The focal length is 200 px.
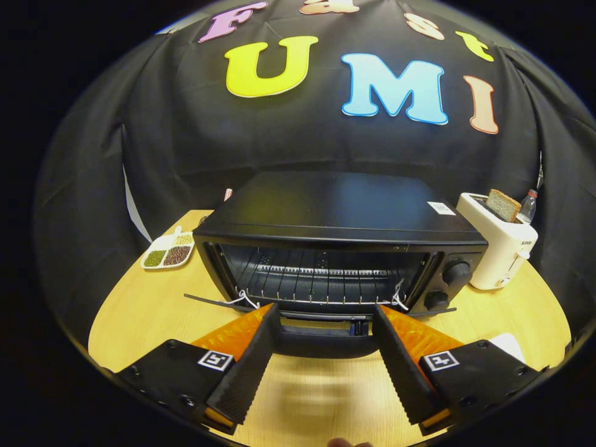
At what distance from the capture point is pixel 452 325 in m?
0.211

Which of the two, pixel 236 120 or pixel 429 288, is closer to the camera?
pixel 429 288

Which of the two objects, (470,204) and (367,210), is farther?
(470,204)

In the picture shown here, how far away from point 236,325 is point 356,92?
0.649 meters

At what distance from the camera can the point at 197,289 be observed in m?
0.336

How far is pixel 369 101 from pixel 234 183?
51.5 centimetres

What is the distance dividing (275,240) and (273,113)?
0.515 meters

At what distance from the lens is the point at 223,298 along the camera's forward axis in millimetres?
316

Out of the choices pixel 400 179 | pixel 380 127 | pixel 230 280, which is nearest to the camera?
pixel 230 280

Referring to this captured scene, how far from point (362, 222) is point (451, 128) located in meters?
0.613

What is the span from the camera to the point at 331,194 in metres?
0.269

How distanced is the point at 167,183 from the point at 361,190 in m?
0.726

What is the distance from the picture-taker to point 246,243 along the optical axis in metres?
0.187

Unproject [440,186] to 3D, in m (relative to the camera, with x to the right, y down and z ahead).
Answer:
(0.484, -0.153, 0.552)

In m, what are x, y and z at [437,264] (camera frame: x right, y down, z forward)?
(0.151, 0.053, 0.176)

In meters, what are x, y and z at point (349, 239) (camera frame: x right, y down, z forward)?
(0.046, 0.016, 0.173)

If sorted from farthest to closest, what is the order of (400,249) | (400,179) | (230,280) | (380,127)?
(380,127), (400,179), (230,280), (400,249)

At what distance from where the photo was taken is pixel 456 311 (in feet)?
0.768

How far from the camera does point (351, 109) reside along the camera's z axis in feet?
1.569

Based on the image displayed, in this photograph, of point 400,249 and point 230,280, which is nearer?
point 400,249

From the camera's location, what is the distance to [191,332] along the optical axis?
0.242 metres

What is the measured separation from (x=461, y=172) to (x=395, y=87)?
16.33 inches

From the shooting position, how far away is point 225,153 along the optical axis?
1.915 ft
